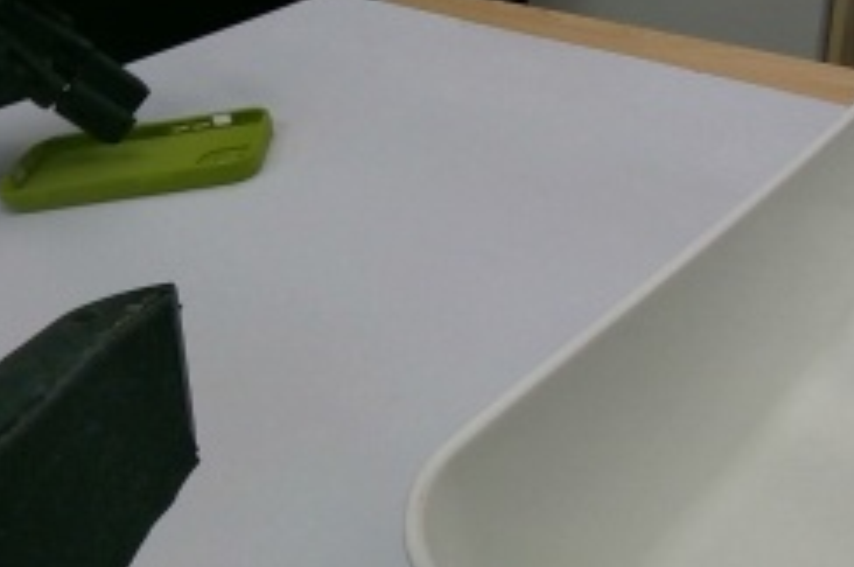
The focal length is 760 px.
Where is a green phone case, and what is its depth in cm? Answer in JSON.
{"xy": [194, 152], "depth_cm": 46.0}
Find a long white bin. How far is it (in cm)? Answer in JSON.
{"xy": [687, 519], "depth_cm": 21.4}
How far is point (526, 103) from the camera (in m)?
0.47
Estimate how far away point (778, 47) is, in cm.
152.5
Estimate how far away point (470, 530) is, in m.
0.14
